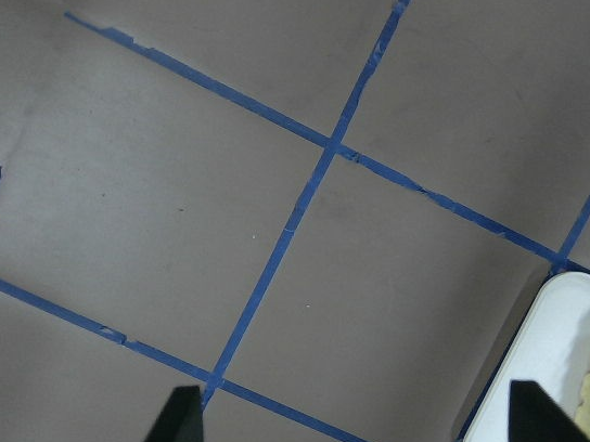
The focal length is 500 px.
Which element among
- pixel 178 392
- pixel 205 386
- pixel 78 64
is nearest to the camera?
pixel 178 392

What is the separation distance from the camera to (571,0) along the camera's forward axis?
1.412 ft

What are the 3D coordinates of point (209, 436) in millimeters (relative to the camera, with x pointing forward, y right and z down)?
(475, -79, 200)

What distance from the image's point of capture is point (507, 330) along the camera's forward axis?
0.468m

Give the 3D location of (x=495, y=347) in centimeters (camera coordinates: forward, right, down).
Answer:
(47.0, 18.8, 11.9)

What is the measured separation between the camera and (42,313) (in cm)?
45.6

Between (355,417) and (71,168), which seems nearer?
(71,168)

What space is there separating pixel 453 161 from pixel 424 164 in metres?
0.027

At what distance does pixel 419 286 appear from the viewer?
1.512 feet

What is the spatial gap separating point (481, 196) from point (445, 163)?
0.149ft

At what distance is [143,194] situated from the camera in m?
0.444

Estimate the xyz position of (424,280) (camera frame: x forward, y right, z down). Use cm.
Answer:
(46.0, 11.9, 5.4)

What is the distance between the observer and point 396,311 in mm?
463

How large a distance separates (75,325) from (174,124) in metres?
0.200

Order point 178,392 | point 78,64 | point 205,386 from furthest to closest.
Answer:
point 205,386
point 78,64
point 178,392

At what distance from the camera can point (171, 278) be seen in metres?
0.455

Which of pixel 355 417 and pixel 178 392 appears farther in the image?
pixel 355 417

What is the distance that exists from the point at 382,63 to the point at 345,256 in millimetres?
173

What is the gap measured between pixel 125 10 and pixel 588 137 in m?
0.421

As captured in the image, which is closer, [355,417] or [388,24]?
[388,24]

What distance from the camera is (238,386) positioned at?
469mm

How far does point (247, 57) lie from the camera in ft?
1.416

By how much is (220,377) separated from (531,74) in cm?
39.2
